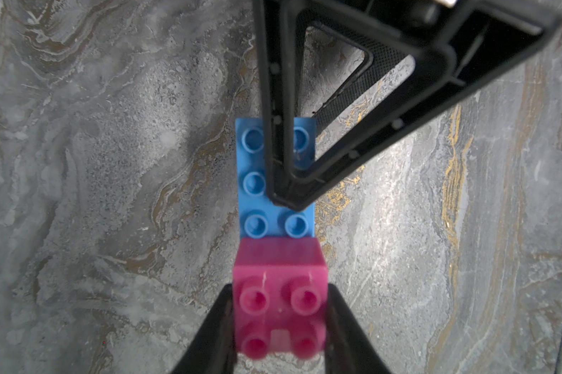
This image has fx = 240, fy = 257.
Q1. What's the sideways correction so the jaws line up with the long light blue brick at 256,182 (cm)?
A1. 1.0 centimetres left

Q2. How far does the TCP still need to travel forward to reach the level of the long light blue brick at 256,182 (cm)?
A2. About 1.7 centimetres

Q3. Teleop check: in the wrist view, should I jog up or down to line up with the pink brick at 280,268, and how far (cm)?
A3. 2.6 centimetres up

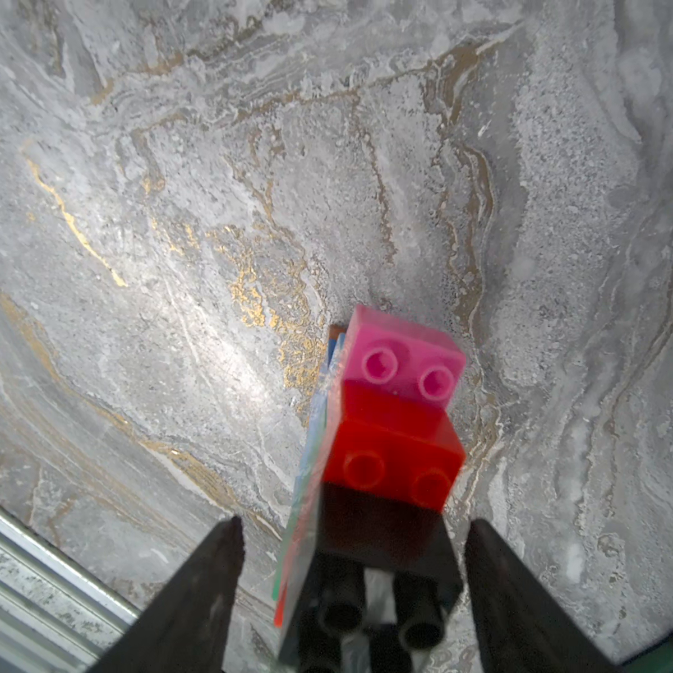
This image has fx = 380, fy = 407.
Q4. What's the sideways correction so the jaws line up with the multicoloured brick spoon at 394,442 (cm)?
A4. 1.0 centimetres right

Q5. How far does the TCP still need to travel forward to reach the level of the multicoloured brick spoon at 394,442 (cm)?
A5. About 1.5 centimetres

Q6. Teleop check: in the wrist view, should I jog up or down to line up with the multicoloured brick spoon at 394,442, and how far (cm)?
A6. 1.8 centimetres up

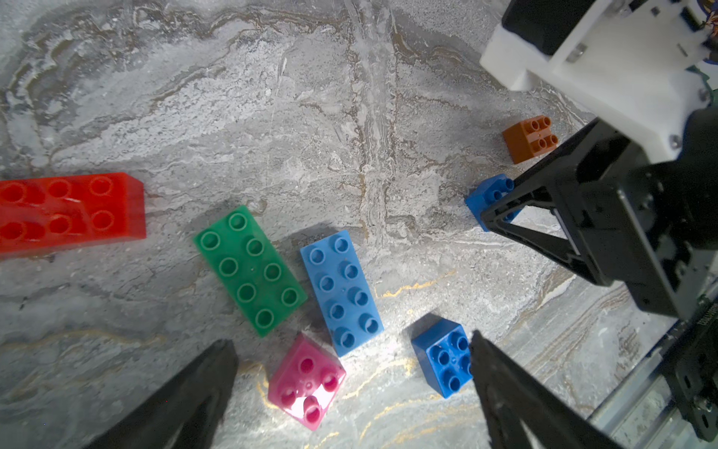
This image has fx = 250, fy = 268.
Q7. What's the sideways correction so the jaws line up with the light-blue brick at 341,291 (cm)?
A7. 0.7 centimetres left

Q8. How far does the TCP still need to travel forward to reach the level of the long green brick at 249,270 (cm)?
A8. About 4.8 centimetres

